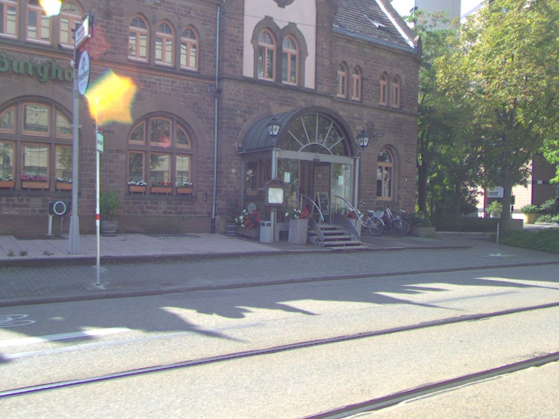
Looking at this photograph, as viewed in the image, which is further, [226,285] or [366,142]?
[366,142]

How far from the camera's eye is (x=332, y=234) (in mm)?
15508

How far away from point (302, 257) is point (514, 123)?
15095mm

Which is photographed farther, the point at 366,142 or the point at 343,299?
the point at 366,142

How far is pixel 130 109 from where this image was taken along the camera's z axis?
14.6 metres

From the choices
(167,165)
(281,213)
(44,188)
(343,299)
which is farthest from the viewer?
(281,213)

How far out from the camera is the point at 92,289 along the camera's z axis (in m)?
7.80

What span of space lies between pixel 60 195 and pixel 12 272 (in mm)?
5158

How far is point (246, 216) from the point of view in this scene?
50.4 feet

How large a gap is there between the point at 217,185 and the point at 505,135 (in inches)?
501

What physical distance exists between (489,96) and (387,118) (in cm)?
406

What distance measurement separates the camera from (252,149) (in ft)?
51.9

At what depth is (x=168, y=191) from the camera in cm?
1563

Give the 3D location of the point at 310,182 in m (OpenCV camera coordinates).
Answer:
(1.14, -0.99, 18.72)

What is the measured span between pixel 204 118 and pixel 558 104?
13714mm

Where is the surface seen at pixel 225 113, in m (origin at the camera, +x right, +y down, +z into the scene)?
(-1.89, -3.21, 16.36)

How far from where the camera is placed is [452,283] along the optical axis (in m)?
10.2

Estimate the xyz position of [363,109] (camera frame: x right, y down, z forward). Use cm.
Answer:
(358, -417, 2130)

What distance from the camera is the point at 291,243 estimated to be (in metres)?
14.6

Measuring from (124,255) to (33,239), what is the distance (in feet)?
10.1

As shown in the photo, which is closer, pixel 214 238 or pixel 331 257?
pixel 331 257

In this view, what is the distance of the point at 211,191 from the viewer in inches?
646

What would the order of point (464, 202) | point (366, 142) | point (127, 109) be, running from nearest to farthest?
point (127, 109), point (366, 142), point (464, 202)
